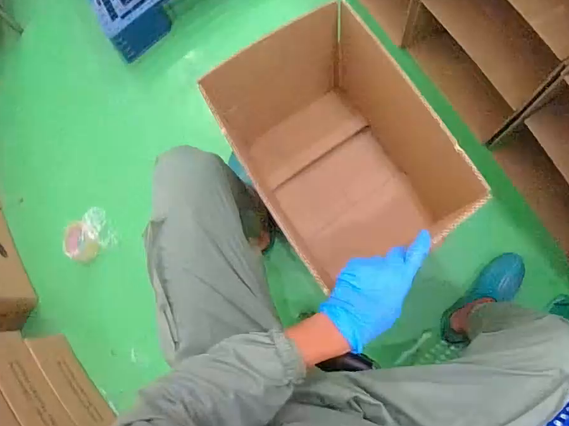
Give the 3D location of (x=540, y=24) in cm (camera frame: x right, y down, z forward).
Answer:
(38.2, -32.0, 47.2)

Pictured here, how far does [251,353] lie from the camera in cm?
37.7

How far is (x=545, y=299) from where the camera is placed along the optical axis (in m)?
0.838

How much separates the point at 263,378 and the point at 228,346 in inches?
1.90

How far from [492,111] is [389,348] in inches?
25.09

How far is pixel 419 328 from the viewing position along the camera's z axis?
881mm

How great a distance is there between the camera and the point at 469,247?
0.870 metres

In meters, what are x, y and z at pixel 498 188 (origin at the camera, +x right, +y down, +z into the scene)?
(0.538, -0.067, 0.878)

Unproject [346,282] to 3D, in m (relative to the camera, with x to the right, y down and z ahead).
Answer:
(0.069, 0.079, 0.436)

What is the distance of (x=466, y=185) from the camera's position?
0.705 metres

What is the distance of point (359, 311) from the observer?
40.9 cm

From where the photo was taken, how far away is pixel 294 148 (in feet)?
2.575

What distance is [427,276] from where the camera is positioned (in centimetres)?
87.0

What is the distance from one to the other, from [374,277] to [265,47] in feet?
1.167

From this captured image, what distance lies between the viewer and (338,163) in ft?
2.516
